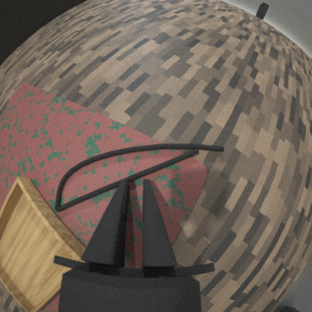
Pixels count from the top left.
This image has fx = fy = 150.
1. Point <70, 136> — depth in m? Leave out the unit.
0.141
2. From this vantage point, how far off is point <278, 173> in m? Leave out the unit.
0.133
3. If I drew a straight line from the tray near <30, 246> to point <89, 75>, how long would it be in m? Leave out the unit.
0.227
4. Please tell me the depth of the tray near <30, 246> as seen from the camera. Measure in m. Leave out the unit.
0.105
5. Estimate how far point <175, 177> lies from point <92, 122> in the physical scene. Measure in m. Leave out the unit.
0.101
6. For point <174, 28> and point <89, 75>, which is farther from the camera?
point <174, 28>
7. What's the distance to point <23, 54> from the camera position in m? Leave out the unit.
0.205
